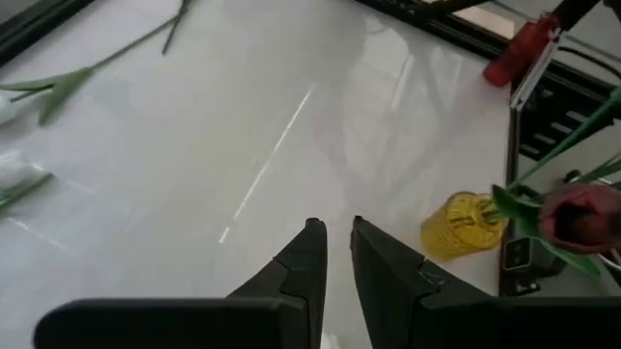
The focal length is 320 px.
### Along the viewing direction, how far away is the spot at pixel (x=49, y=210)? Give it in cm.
35.1

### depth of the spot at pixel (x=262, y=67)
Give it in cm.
51.6

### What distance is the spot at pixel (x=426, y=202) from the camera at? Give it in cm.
46.1

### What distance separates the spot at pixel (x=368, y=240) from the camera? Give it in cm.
8.7

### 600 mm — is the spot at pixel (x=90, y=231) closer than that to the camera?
yes

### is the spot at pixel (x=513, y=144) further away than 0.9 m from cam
no

